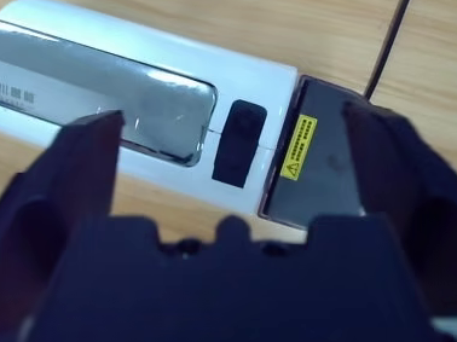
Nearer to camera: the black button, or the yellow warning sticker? The black button.
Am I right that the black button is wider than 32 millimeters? No.
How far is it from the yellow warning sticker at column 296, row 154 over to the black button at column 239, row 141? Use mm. About 66 millimeters.
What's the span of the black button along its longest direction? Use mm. About 48 millimeters.
